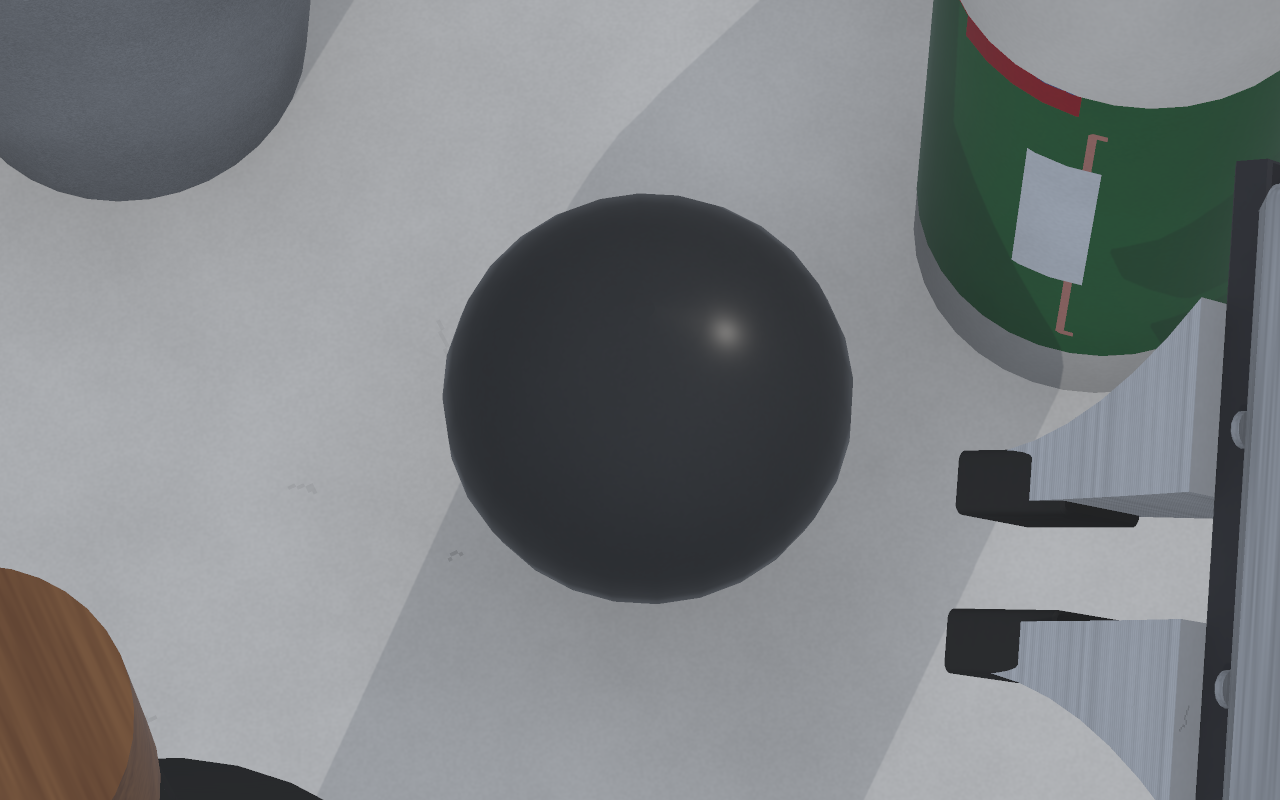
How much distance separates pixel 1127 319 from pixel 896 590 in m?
0.060

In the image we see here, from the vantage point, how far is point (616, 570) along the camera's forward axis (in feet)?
2.048

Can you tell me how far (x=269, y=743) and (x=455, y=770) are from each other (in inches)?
1.23

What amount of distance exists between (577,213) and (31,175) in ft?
0.383

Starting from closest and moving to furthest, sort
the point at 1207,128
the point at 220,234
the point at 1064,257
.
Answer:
the point at 1207,128 < the point at 1064,257 < the point at 220,234

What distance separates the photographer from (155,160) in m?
0.681

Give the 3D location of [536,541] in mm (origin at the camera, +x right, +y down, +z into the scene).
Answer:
(-16, 22, 626)

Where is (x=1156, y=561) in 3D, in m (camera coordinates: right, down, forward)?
(0.087, 0.027, 0.665)

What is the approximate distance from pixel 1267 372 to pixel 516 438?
147 millimetres

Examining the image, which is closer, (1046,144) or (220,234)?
(1046,144)

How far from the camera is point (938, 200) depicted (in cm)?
65.5

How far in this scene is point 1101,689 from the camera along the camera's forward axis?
1.730ft

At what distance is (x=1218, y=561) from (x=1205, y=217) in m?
0.117

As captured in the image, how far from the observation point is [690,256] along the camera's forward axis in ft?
2.030

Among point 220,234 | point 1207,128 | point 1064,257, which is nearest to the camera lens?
point 1207,128

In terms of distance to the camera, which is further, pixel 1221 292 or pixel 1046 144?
pixel 1221 292

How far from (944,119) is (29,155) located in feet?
0.535

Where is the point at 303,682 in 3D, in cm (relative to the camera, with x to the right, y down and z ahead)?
(-5.6, 4.7, 65.9)

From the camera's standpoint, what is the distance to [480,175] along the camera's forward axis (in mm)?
698

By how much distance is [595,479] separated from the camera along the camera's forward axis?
613 millimetres

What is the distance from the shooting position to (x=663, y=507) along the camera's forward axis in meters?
0.614

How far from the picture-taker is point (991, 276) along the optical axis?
0.654 m

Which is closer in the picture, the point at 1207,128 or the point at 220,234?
the point at 1207,128
